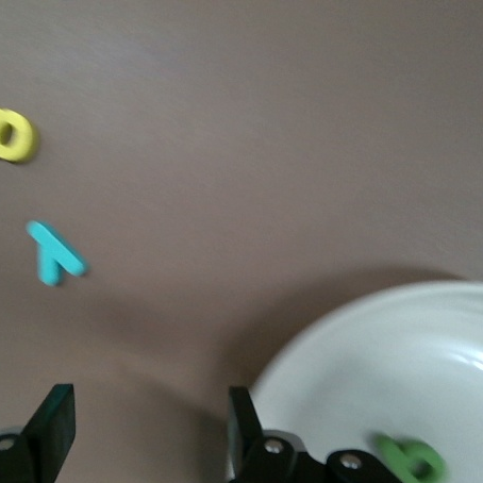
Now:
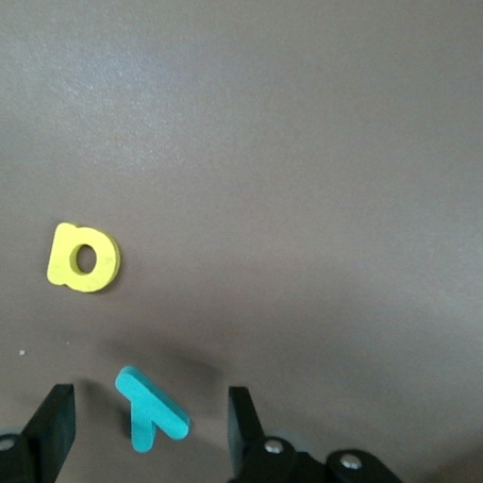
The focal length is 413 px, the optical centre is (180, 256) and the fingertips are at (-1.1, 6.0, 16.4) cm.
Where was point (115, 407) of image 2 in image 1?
[26, 247]
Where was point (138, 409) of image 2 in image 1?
[44, 250]
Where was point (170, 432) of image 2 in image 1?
[69, 269]
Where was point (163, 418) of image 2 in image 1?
[62, 256]
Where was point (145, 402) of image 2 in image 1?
[49, 245]
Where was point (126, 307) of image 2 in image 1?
[39, 176]
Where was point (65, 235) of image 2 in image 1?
out of view
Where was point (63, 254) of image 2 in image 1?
out of view
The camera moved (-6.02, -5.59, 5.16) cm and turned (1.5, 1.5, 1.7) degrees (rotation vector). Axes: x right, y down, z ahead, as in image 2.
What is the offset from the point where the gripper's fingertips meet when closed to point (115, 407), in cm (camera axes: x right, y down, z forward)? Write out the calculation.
Same point in image 1: (26, 247)
Lens distortion: small
Corrected for the turn = (26, 247) rotated by (-1.5, -1.5, -1.7) degrees = (14, 263)
Disparity in y = 263 - 407 = -144 px
Pixels from centre = 263 - 256 = 7 px
Depth = (focal length × move down - pixels from centre × move ahead) / disparity = (413 × (-5.59) - 7 × 5.16) / (-144) = (-2308.67 - 36.12) / (-144) = -2344.79 / (-144) = 16.3 cm
Right of the camera = (x - centre x) × depth / focal length = (115 - 180) × 16.3 / 413 = -2.6 cm
Down from the camera = (y - centre y) × depth / focal length = (407 - 256) × 16.3 / 413 = 6.0 cm
Offset = (right, down, depth) - fingertips = (-2.6, 6.0, 16.3) - (-1.1, 6.0, 16.4) = (-1.5, 0.0, -0.1) cm
Would the fingertips close on that exact spot? yes
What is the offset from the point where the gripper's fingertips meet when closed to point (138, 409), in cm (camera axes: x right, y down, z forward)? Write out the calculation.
Same point in image 1: (44, 250)
Lens distortion: small
Corrected for the turn = (44, 250) rotated by (-1.5, -1.5, -1.7) degrees = (32, 265)
Disparity in y = 265 - 409 = -144 px
Pixels from centre = 265 - 256 = 9 px
Depth = (focal length × move down - pixels from centre × move ahead) / disparity = (413 × (-5.59) - 9 × 5.16) / (-144) = (-2308.67 - 46.44) / (-144) = -2355.11 / (-144) = 16.4 cm
Right of the camera = (x - centre x) × depth / focal length = (138 - 180) × 16.4 / 413 = -1.7 cm
Down from the camera = (y - centre y) × depth / focal length = (409 - 256) × 16.4 / 413 = 6.1 cm
Offset = (right, down, depth) - fingertips = (-1.7, 6.1, 16.4) - (-1.1, 6.0, 16.4) = (-0.6, 0.1, 0.0) cm
Would the fingertips close on that exact spot? yes
